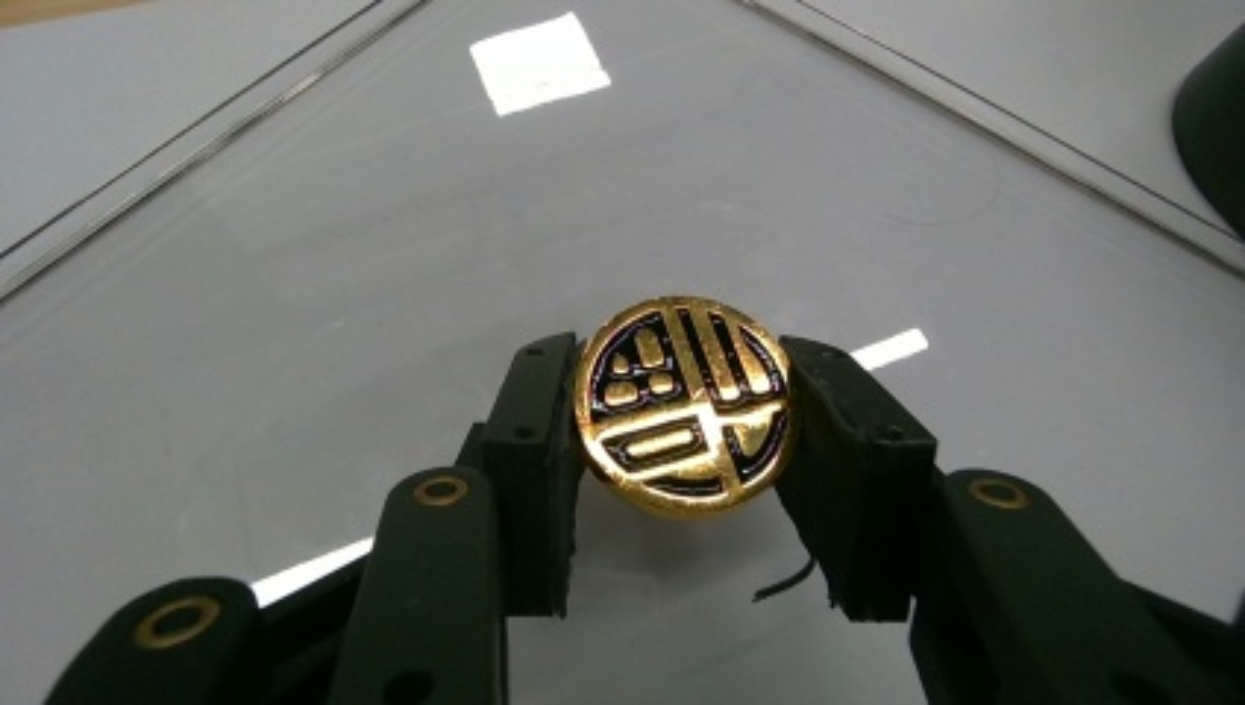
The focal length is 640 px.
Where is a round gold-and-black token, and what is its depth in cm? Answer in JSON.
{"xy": [682, 406], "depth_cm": 7.8}
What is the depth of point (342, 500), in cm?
11.7
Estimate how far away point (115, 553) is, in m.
0.110
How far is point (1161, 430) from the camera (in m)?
0.135
